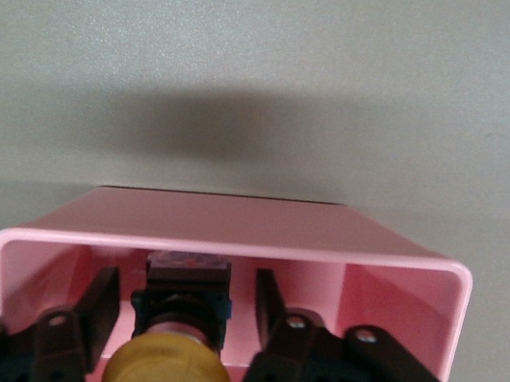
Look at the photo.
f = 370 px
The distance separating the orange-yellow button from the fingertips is 2.5 inches.
